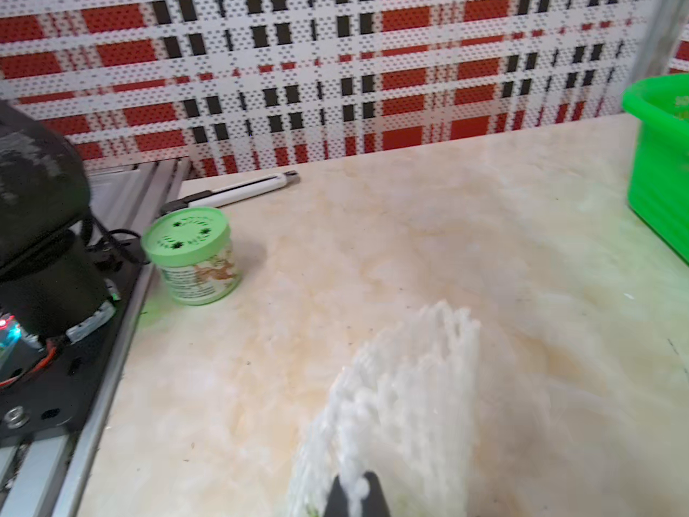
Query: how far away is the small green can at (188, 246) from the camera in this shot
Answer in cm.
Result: 28.2
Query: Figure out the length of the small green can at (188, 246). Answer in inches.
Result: 3.2
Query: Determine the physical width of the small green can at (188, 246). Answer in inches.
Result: 2.3
